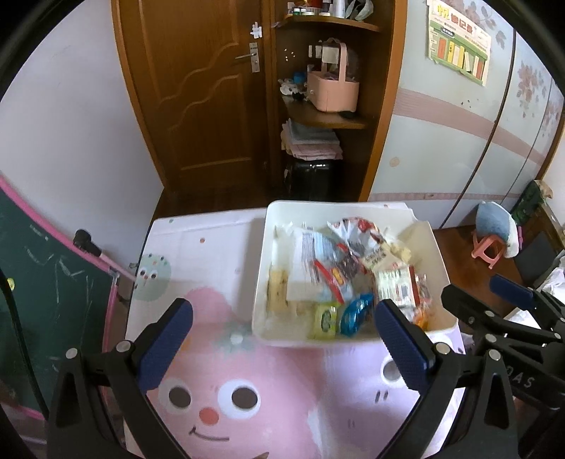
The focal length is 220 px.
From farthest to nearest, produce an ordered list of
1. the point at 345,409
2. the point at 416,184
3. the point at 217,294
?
the point at 416,184
the point at 217,294
the point at 345,409

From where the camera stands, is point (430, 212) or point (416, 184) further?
point (430, 212)

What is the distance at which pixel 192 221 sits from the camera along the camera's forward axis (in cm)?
48.4

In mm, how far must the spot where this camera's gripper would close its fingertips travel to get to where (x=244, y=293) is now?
263

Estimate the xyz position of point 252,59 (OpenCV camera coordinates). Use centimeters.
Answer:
(-15.6, -99.1, 88.6)

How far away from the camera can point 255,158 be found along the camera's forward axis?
4.741 feet

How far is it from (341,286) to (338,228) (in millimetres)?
100

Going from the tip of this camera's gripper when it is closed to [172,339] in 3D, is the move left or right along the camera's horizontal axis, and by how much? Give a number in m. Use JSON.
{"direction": "left", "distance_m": 0.049}

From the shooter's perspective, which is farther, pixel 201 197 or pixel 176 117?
pixel 201 197

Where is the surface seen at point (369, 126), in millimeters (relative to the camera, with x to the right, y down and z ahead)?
(346, -439, 715)

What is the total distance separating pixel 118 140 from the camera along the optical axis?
87.9 cm

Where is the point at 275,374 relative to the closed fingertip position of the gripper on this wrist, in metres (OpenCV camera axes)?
(-0.007, 0.175, 0.162)

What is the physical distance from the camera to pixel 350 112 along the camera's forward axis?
0.759 m

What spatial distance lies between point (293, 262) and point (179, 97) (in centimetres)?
127.7

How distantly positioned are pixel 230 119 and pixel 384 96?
3.130 ft

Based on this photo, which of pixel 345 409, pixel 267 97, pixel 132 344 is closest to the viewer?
pixel 132 344

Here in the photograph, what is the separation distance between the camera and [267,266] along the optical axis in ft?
1.182

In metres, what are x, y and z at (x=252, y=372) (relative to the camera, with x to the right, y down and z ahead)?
(-0.045, 0.208, 0.295)

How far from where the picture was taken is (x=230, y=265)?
413mm

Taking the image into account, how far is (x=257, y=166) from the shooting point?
1490 millimetres

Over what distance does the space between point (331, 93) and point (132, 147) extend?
3.828 feet

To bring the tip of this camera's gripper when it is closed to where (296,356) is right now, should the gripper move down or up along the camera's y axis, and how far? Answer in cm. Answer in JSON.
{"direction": "down", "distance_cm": 15.0}

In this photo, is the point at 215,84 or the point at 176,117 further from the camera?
the point at 176,117

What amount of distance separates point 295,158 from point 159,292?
91.3 cm

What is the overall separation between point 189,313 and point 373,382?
32.2 centimetres

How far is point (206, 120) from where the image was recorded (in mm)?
1164

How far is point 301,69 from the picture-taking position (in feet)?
3.103
